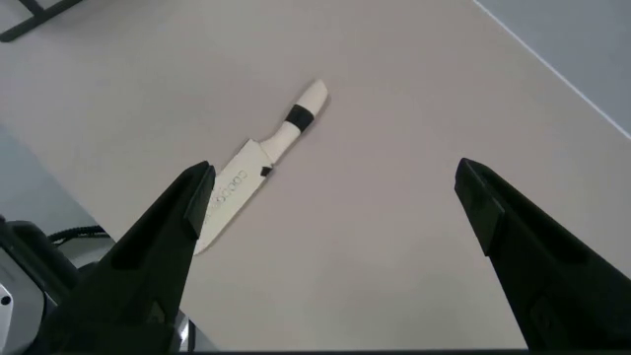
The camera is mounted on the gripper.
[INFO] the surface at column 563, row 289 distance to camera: 2.7 inches
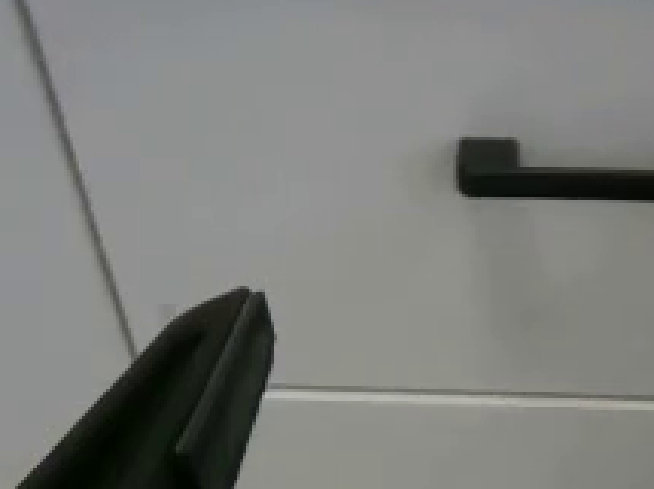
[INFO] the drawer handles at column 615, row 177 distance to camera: 11.9 inches
